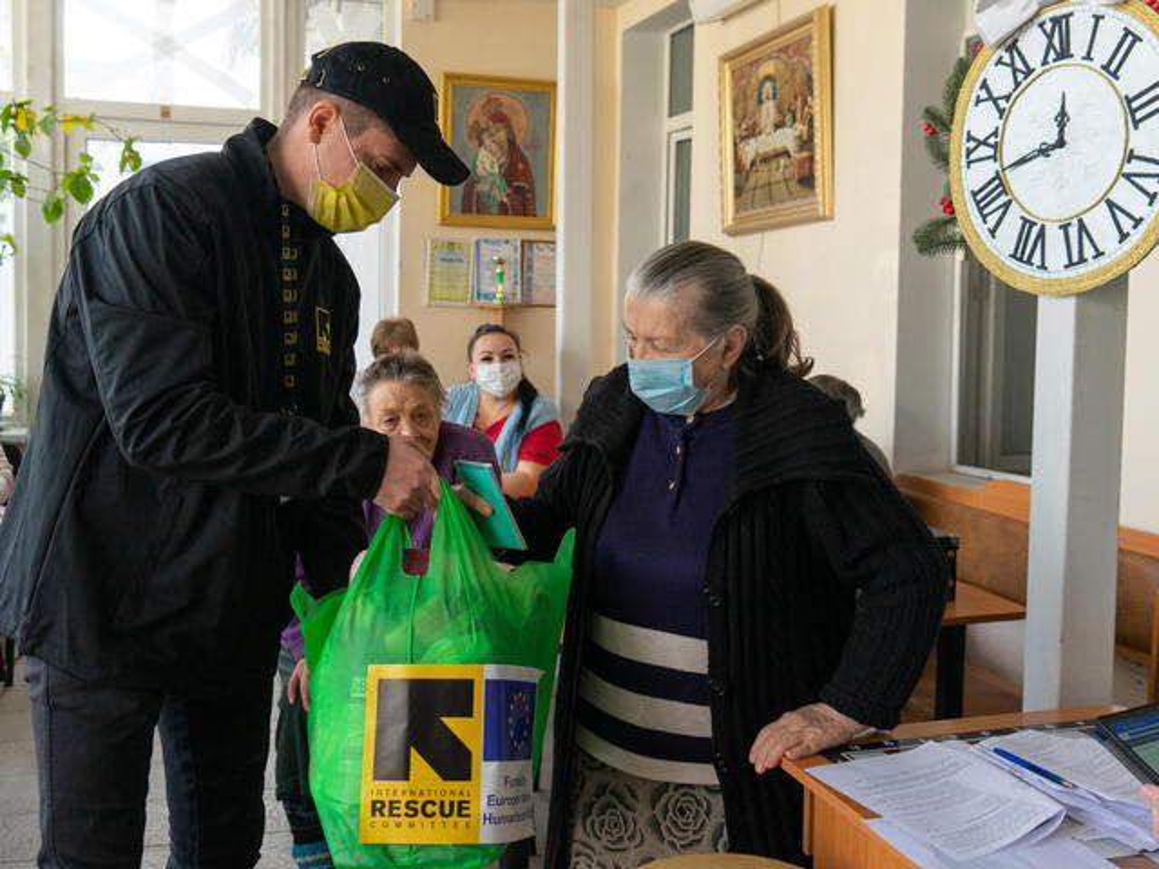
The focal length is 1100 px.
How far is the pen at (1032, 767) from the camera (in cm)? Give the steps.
Edge pixels: (993, 748), (1071, 786)
True size across the line of sight ≈ 11.2 cm
Size in pixels = √((1071 - 993)² + (786 - 748)²) = 87 px
Distance from the camera = focal length · true size / size in pixels = 1100 · 11.2 / 87 = 141.6 cm
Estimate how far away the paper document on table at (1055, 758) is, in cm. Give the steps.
Edge pixels: (991, 737), (1143, 804)
True size across the line of sight ≈ 21.8 cm
Size in pixels = √((1143 - 991)² + (804 - 737)²) = 166 px
Distance from the camera = focal length · true size / size in pixels = 1100 · 21.8 / 166 = 144.5 cm
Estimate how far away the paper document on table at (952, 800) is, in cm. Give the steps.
Edge pixels: (808, 769), (1063, 816)
True size across the line of sight ≈ 31.4 cm
Size in pixels = √((1063 - 808)² + (816 - 769)²) = 259 px
Distance from the camera = focal length · true size / size in pixels = 1100 · 31.4 / 259 = 133.4 cm
